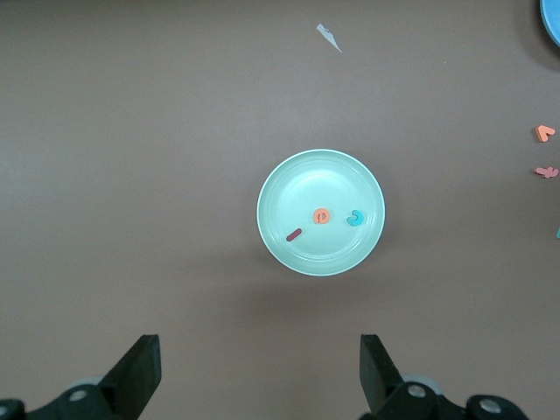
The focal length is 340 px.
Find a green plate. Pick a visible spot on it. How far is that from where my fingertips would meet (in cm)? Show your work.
Where the fingertips would meet: pixel (261, 342), depth ≈ 16.4 cm
Green plate: pixel (321, 178), depth ≈ 53.6 cm
Forward = object depth - fingertip depth = 53.6 - 16.4 = 37.2 cm
Right of the fingertips ≈ 7.2 cm
Down from the fingertips ≈ -11.7 cm
Total distance = √(forward² + right² + down²) = √(37.2² + 7.2² + (-11.7)²) = 39.7 cm
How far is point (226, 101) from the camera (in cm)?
53.6
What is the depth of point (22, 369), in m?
0.594
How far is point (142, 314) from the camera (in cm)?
57.7
